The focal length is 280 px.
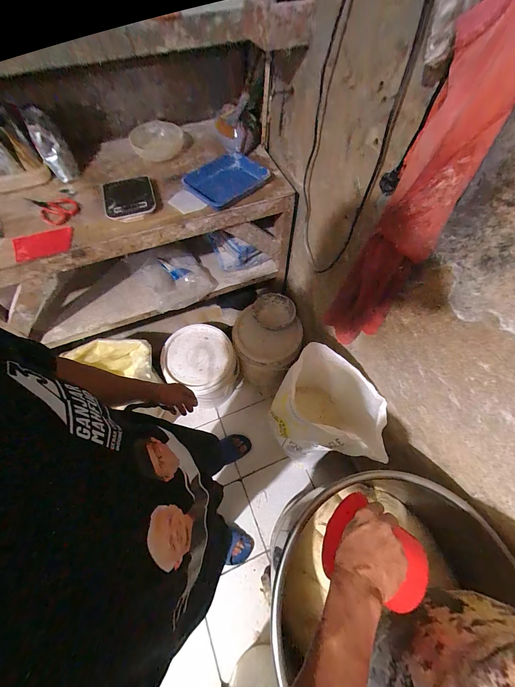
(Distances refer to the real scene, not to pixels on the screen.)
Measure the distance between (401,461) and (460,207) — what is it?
0.707 metres

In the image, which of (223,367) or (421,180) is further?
(223,367)

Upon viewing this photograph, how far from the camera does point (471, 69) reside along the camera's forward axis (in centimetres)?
31.8

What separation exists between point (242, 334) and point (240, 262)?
1.032 ft

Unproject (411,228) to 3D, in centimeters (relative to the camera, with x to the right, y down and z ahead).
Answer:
(24.1, -18.0, 43.3)

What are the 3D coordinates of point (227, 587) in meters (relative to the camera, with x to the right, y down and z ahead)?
(-0.118, 0.975, 1.106)

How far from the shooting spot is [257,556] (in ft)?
3.700

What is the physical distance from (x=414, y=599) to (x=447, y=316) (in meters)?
0.476

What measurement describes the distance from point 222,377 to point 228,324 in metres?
0.331

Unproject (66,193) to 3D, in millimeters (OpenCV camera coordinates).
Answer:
(-558, -438, 811)

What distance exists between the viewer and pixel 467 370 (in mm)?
533

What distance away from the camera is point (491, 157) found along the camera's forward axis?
38.0cm

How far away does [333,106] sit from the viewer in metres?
0.576

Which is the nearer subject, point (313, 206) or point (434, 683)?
point (434, 683)

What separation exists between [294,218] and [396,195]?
19.70 inches

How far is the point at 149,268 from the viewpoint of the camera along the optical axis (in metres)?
0.997

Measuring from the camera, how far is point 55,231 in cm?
73.3

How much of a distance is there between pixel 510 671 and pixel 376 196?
0.726m

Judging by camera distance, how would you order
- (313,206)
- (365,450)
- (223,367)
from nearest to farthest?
1. (365,450)
2. (313,206)
3. (223,367)

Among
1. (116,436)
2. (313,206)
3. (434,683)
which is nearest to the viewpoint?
(116,436)

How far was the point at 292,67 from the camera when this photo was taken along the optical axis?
0.606 m

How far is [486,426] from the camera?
0.535 metres

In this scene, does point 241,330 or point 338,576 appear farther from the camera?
point 241,330
